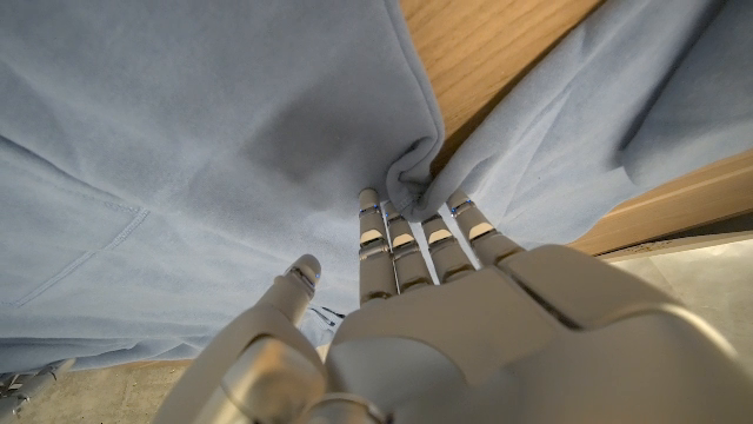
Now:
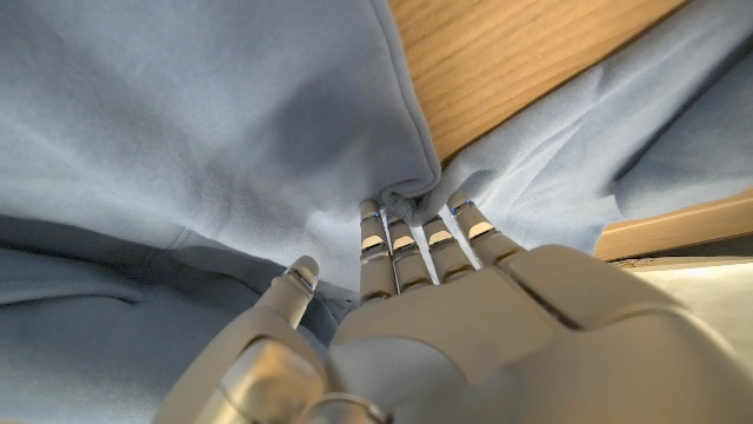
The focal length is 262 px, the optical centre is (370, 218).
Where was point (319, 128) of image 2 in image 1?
[308, 86]
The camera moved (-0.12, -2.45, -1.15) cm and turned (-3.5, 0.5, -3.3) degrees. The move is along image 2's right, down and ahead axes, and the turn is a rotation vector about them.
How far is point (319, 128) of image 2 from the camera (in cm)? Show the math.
Same point in image 1: (308, 86)
Lens distortion: small, but non-square pixels can throw off triangulation
Estimated depth: about 12.8 cm
